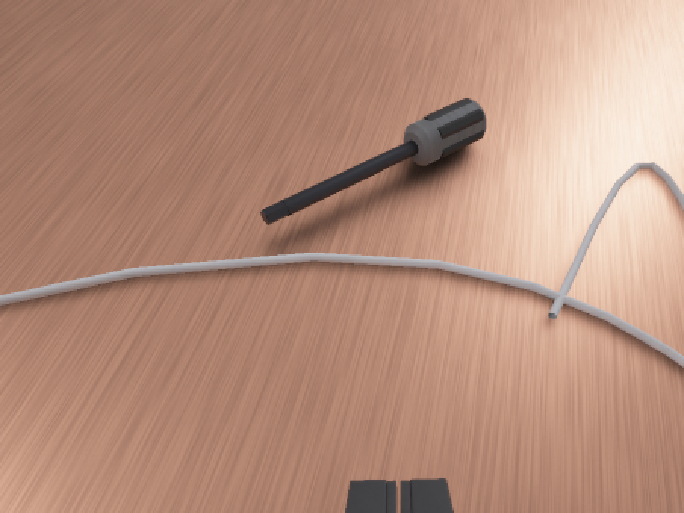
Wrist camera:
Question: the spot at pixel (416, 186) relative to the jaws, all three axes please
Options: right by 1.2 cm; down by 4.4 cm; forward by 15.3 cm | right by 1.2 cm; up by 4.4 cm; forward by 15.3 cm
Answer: right by 1.2 cm; up by 4.4 cm; forward by 15.3 cm

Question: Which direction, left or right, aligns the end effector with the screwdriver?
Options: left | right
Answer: right

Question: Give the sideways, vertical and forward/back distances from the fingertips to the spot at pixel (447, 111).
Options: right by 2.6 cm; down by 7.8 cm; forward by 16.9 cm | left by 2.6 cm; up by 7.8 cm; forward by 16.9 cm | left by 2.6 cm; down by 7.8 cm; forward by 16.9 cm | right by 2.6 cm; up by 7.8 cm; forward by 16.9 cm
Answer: right by 2.6 cm; up by 7.8 cm; forward by 16.9 cm

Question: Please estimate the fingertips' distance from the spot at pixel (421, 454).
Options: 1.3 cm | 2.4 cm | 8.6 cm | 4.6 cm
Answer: 4.6 cm

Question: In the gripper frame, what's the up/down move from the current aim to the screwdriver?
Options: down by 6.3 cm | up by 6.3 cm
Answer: up by 6.3 cm

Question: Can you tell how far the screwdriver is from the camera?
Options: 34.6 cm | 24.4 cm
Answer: 24.4 cm

